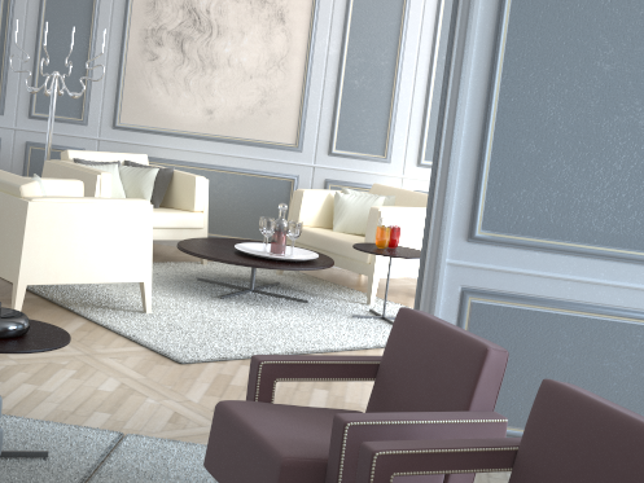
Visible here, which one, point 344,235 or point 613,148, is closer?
point 613,148

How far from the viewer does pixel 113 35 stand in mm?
7590

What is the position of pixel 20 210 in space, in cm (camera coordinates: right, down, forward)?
(-136, -14, 513)

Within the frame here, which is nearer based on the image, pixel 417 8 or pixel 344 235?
pixel 344 235

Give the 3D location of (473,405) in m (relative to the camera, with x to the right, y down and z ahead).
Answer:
(0.37, 0.40, 2.86)

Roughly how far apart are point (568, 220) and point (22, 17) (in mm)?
4895

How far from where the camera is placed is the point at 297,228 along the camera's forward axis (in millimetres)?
6252

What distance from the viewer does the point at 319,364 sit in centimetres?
318

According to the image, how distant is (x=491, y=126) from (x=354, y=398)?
4.29 feet

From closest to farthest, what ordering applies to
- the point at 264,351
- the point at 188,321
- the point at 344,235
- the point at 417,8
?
the point at 264,351 < the point at 188,321 < the point at 344,235 < the point at 417,8

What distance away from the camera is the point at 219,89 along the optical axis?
24.9 feet

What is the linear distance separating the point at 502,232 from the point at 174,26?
419 cm

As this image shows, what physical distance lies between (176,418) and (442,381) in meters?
1.37

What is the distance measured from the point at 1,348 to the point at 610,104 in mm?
2112

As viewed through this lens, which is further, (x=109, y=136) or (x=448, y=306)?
(x=109, y=136)

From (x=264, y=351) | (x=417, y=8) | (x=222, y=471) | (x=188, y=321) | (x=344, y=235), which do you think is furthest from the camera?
(x=417, y=8)

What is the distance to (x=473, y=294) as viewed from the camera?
13.0 feet

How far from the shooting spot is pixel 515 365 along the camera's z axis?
3990 mm

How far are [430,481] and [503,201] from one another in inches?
52.7

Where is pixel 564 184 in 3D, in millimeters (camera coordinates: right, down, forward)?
(815, -194, 3899)

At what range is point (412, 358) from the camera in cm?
311

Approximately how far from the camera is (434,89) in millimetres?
7485

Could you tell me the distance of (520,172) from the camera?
3.91 metres
